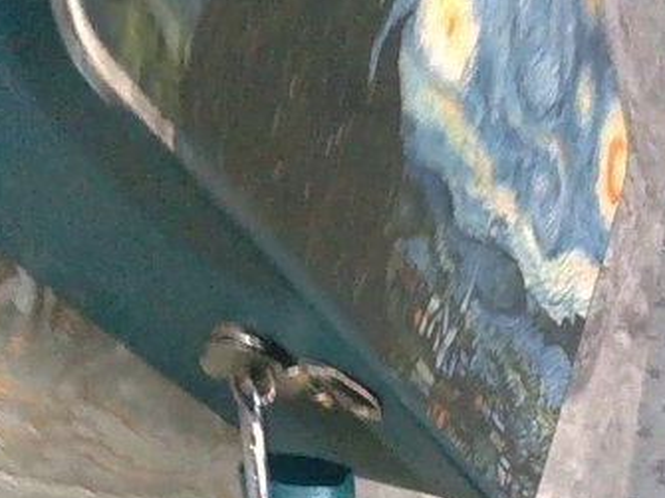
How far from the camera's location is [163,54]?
3.40 inches

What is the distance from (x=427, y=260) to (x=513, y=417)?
0.056 metres

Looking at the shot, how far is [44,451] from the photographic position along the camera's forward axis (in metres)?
0.165

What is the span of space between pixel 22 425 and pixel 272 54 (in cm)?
10.2

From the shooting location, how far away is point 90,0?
7.9 cm

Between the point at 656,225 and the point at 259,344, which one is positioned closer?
the point at 259,344

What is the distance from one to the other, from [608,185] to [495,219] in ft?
0.243

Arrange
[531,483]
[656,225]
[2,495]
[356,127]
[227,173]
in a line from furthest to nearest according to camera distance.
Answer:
1. [656,225]
2. [531,483]
3. [2,495]
4. [356,127]
5. [227,173]

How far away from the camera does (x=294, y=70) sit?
0.104 m

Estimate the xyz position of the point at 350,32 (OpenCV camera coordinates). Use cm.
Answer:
(0.3, -3.0, 11.4)

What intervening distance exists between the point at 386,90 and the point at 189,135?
0.137ft

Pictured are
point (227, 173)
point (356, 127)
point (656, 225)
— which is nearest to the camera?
point (227, 173)

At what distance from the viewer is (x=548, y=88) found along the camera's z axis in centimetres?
17.5

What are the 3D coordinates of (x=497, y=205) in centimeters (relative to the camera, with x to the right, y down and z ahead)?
(3.3, -0.9, 15.8)

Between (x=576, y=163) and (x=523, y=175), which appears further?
(x=576, y=163)

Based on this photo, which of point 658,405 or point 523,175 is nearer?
point 523,175

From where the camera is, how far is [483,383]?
0.521 ft

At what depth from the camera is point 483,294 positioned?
6.13 inches

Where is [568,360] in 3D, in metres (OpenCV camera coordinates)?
(0.062, 0.029, 0.199)

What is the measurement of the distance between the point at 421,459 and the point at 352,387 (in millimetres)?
35

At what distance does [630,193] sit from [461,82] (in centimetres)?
42.2

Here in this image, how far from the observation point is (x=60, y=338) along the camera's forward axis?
0.168m

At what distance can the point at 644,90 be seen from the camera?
21.18 inches
